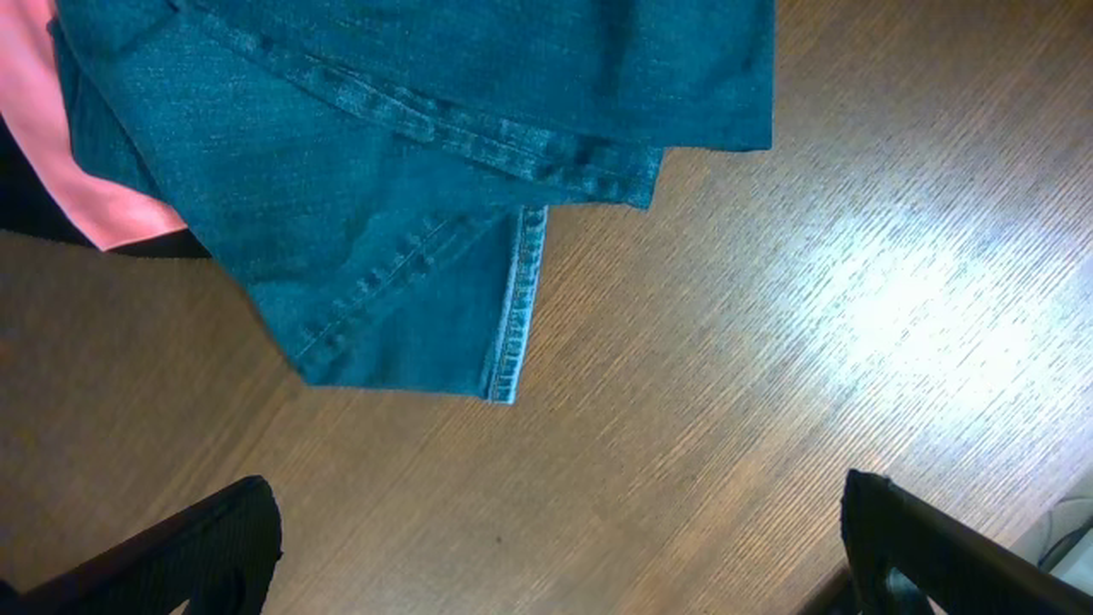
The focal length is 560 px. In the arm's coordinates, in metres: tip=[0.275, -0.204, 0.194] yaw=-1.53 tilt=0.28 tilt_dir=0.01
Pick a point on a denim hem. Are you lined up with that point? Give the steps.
Denim hem: at (514, 332)
Spot straight below the gripper: (540, 315)
Error right in the image ≈ -0.013 m
Error up in the image ≈ -0.007 m
Image right, in the arm's axes = (cos(yaw), sin(yaw)) = (cos(-1.53), sin(-1.53)) = (0.041, -0.999)
Image up, in the arm's axes = (-sin(yaw), cos(yaw)) = (0.999, 0.041)
Move = error right * image right + error up * image up = -0.013 * (0.041, -0.999) + (-0.007) * (0.999, 0.041) = (-0.008, 0.013) m
Goal = tip + move = (0.275, -0.204) + (-0.008, 0.013) = (0.267, -0.191) m
Length of the move = sqrt((-0.008)^2 + 0.013^2) = 0.015 m
Lined up (within 0.02 m)? 0.015 < 0.02, so yes
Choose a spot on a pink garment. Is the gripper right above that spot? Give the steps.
Pink garment: at (111, 212)
Spot straight below the gripper: (540, 315)
Error right in the image ≈ -0.184 m
Error up in the image ≈ 0.052 m
Image right, in the arm's axes = (cos(yaw), sin(yaw)) = (cos(-1.53), sin(-1.53)) = (0.041, -0.999)
Image up, in the arm's axes = (-sin(yaw), cos(yaw)) = (0.999, 0.041)
Move = error right * image right + error up * image up = -0.184 * (0.041, -0.999) + 0.052 * (0.999, 0.041) = (0.044, 0.186) m
Goal = tip + move = (0.275, -0.204) + (0.044, 0.186) = (0.319, -0.018) m
Length of the move = sqrt(0.044^2 + 0.186^2) = 0.191 m
Lined up (within 0.02 m)? 0.191 >= 0.02, so no
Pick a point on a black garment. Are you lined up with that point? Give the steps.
Black garment: at (31, 216)
Spot straight below the gripper: (540, 315)
Error right in the image ≈ -0.220 m
Error up in the image ≈ 0.050 m
Image right, in the arm's axes = (cos(yaw), sin(yaw)) = (cos(-1.53), sin(-1.53)) = (0.041, -0.999)
Image up, in the arm's axes = (-sin(yaw), cos(yaw)) = (0.999, 0.041)
Move = error right * image right + error up * image up = -0.220 * (0.041, -0.999) + 0.050 * (0.999, 0.041) = (0.041, 0.222) m
Goal = tip + move = (0.275, -0.204) + (0.041, 0.222) = (0.316, 0.018) m
Length of the move = sqrt(0.041^2 + 0.222^2) = 0.226 m
Lined up (within 0.02 m)? 0.226 >= 0.02, so no
